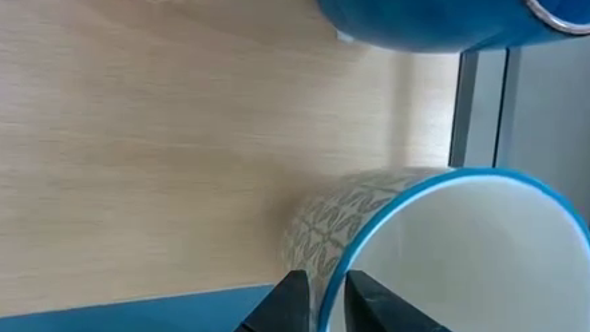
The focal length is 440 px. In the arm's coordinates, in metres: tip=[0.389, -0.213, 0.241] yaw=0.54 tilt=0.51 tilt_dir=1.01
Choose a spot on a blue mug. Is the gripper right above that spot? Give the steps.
Blue mug: at (455, 8)
Going straight down, the gripper lands at: (220, 237)
Gap right in the picture: about 0.046 m
Gap up in the picture: about 0.079 m
Picture right, in the arm's axes = (cos(yaw), sin(yaw)) = (cos(0.54), sin(0.54)) = (0.858, 0.514)
Picture up, in the arm's axes = (-sin(yaw), cos(yaw)) = (-0.514, 0.858)
Move = gap right * picture right + gap up * picture up = 0.046 * (0.858, 0.514) + 0.079 * (-0.514, 0.858) = (-0.001, 0.091) m
New position = tip + move = (0.389, -0.213) + (-0.001, 0.091) = (0.388, -0.122) m
Length of the move = sqrt((-0.001)^2 + 0.091^2) = 0.091 m
Lined up (within 0.02 m)? 0.091 >= 0.02, so no
